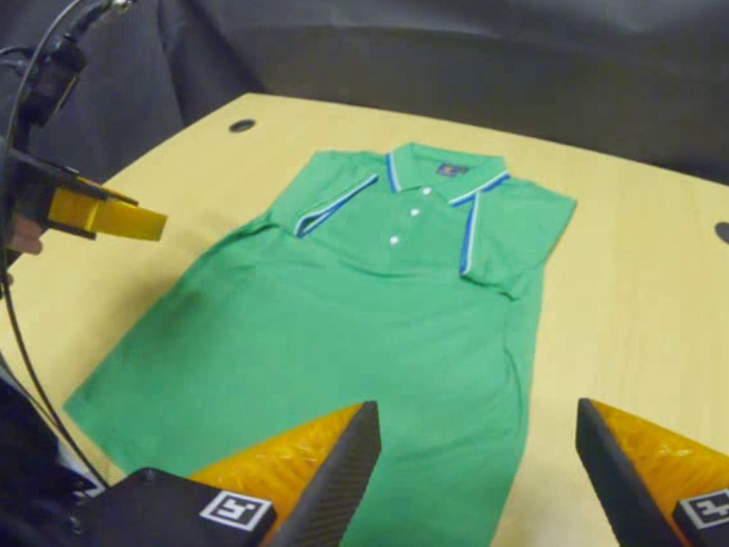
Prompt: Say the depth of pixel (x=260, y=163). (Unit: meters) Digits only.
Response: 0.624

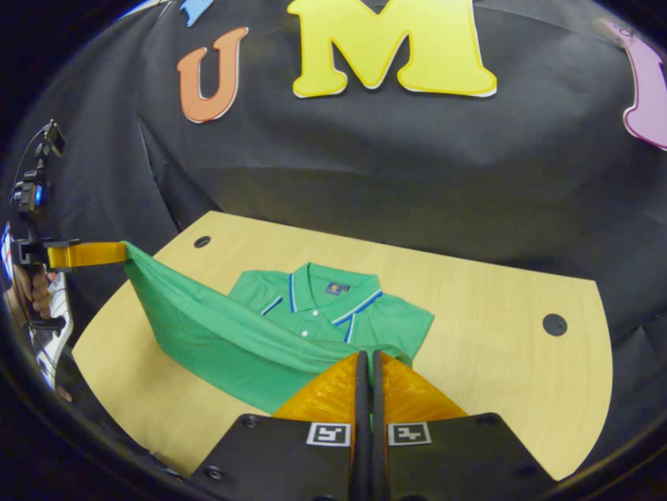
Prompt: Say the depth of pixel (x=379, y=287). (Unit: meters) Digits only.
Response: 0.444

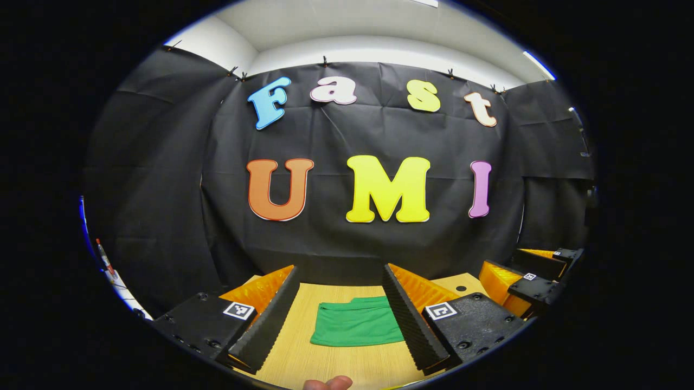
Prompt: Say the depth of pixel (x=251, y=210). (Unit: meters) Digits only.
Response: 0.658

